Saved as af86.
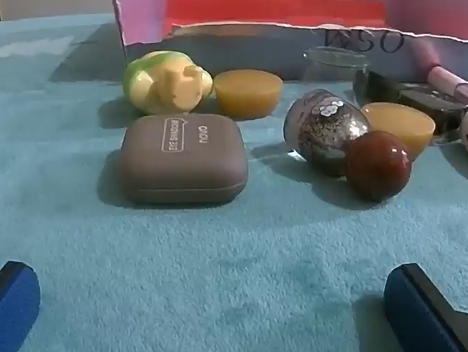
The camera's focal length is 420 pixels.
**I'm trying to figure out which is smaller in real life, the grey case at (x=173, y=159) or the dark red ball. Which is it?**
the dark red ball

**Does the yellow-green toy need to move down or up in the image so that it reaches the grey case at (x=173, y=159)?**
down

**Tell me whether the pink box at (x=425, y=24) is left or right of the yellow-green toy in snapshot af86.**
right

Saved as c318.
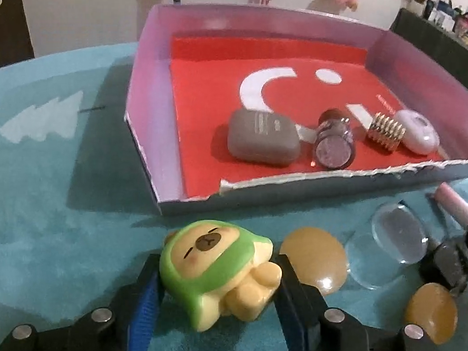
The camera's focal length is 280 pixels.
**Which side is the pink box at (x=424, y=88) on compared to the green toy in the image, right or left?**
right

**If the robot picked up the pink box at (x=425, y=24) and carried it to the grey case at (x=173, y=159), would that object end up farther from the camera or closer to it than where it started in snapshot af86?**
closer

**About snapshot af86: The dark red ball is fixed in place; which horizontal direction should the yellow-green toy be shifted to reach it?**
right

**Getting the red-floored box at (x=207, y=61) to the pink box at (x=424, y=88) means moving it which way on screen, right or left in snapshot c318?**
right

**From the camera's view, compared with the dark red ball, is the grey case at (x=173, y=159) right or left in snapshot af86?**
left

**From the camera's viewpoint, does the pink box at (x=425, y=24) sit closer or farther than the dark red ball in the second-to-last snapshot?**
farther

